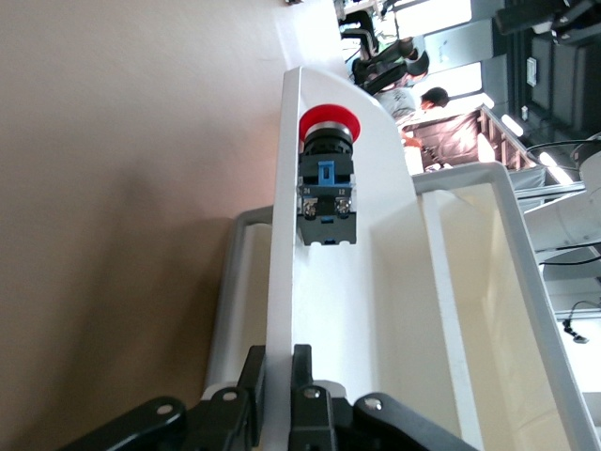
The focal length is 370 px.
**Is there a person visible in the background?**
Yes, there is.

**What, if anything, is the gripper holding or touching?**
The wall of a white bin.

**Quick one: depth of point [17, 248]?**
7.8 in

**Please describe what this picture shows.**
A robot gripper's black fingers are at the edge of a white plastic bin with compartments, in which a red-topped push-button switch can be seen, with a person and workshop equipment in the background.

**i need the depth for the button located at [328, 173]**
8.3 in

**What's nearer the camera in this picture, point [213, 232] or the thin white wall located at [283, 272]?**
The thin white wall located at [283, 272]

